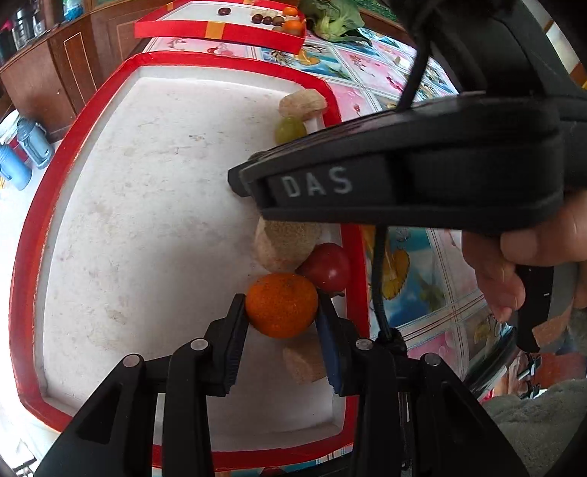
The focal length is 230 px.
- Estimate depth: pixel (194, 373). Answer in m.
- Its depth is about 0.059 m.
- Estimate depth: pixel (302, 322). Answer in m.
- Its depth is about 0.102 m.
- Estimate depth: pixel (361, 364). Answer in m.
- Its depth is about 0.070 m.
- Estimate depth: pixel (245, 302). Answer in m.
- Its depth is about 0.105 m.
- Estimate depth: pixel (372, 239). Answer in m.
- Its depth is about 0.176 m.
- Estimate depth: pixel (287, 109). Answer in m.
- Its depth is about 0.181 m.
